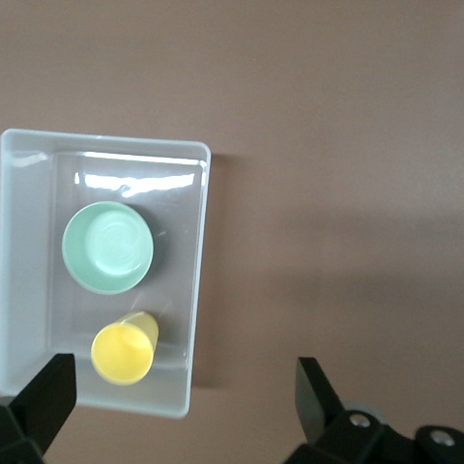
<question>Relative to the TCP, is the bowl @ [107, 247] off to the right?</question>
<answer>No</answer>
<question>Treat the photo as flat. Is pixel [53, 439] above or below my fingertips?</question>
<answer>Below</answer>
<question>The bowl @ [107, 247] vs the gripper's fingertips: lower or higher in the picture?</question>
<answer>Higher</answer>
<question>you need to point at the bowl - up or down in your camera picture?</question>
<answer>Up</answer>
